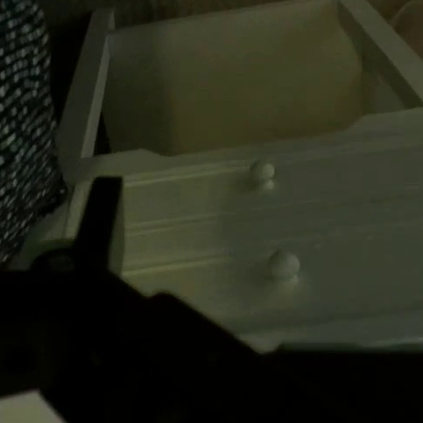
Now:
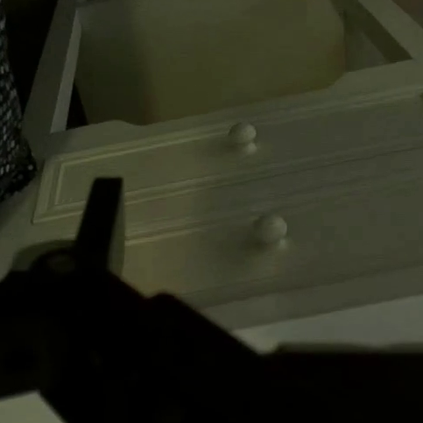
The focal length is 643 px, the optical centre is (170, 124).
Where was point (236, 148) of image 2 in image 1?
[255, 184]
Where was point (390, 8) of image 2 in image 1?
[407, 54]
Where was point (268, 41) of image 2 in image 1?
[287, 75]
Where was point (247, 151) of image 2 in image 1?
[265, 188]
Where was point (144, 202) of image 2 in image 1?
[169, 231]
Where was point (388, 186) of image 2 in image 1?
[398, 230]
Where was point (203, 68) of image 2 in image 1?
[224, 98]
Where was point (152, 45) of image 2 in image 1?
[176, 73]
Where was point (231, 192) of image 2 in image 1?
[250, 226]
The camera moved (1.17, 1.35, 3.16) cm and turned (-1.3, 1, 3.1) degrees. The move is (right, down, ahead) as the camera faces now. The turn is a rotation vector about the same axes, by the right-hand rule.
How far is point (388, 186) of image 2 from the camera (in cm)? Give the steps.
In image 1: (398, 230)
Lens distortion: small
Corrected for the turn = (398, 230) rotated by (1.3, -1, -3.1) degrees = (390, 202)
Shift in y = 202 - 186 = 16 px
Pixels from centre = 202 - 124 = 78 px
Depth = (focal length * move down - pixels from centre * move ahead) / shift = (643 * 1.35 - 78 * 3.16) / 16 = (868.05 - 246.48) / 16 = 621.57 / 16 = 38.8 cm
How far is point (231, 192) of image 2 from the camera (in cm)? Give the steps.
In image 1: (250, 226)
Lens distortion: small
Corrected for the turn = (250, 226) rotated by (1.3, -1, -3.1) degrees = (243, 207)
Shift in y = 207 - 192 = 15 px
Pixels from centre = 207 - 124 = 83 px
Depth = (focal length * move down - pixels from centre * move ahead) / shift = (643 * 1.35 - 83 * 3.16) / 15 = (868.05 - 262.28) / 15 = 605.77 / 15 = 40.4 cm
